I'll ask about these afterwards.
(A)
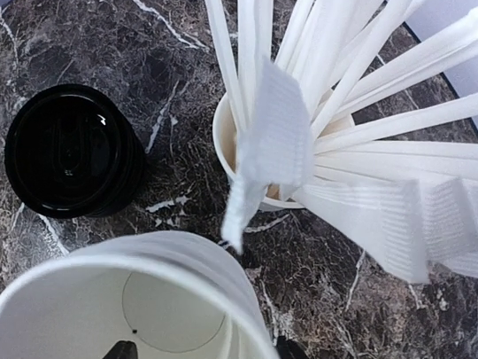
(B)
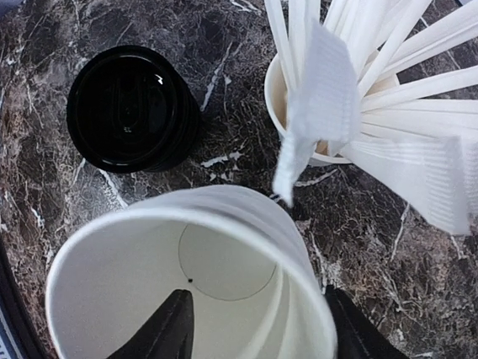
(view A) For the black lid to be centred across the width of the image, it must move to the right.
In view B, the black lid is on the left.
